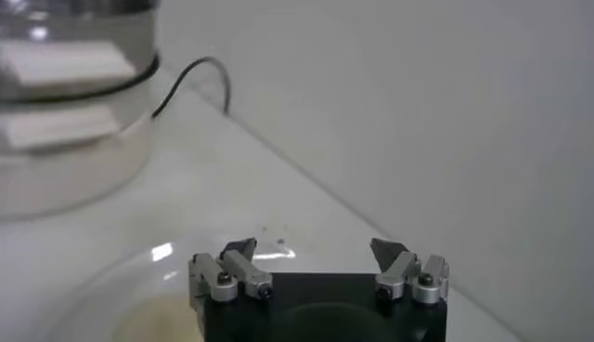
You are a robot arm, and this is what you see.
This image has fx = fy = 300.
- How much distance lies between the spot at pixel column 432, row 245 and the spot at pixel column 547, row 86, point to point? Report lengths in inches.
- 9.3 inches
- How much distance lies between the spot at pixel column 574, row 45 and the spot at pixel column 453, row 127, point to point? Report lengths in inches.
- 5.2 inches
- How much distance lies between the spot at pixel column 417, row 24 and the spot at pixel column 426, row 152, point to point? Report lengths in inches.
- 6.2 inches
